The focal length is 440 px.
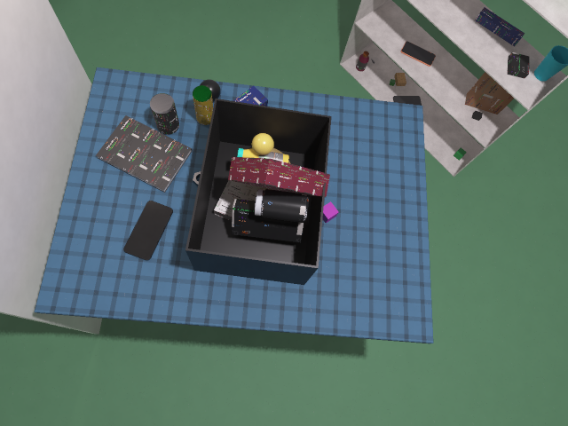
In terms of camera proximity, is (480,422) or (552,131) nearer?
(480,422)

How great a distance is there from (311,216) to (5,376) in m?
1.41

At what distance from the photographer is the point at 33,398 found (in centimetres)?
168.7

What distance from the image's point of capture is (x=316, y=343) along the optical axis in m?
1.86

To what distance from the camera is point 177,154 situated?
4.152ft

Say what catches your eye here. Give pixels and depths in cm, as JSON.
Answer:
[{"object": "jar", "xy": [281, 205], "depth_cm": 104.5}, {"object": "can", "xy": [164, 113], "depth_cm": 119.2}, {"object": "phone", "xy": [148, 230], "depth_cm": 119.3}]

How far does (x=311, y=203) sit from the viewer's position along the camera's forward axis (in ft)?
4.14

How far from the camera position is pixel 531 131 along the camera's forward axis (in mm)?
2331

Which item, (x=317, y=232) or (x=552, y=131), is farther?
(x=552, y=131)

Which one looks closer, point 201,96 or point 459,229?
point 201,96

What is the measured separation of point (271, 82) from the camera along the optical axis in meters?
2.27

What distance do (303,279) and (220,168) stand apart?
0.42 meters

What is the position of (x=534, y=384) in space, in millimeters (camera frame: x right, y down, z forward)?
(1087, 745, 1895)

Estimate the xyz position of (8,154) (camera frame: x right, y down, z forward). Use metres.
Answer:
(-0.639, -0.135, 1.014)

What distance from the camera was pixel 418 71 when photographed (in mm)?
2006

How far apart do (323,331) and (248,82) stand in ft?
4.93

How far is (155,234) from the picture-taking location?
1191 mm

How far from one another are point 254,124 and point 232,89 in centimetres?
24.7
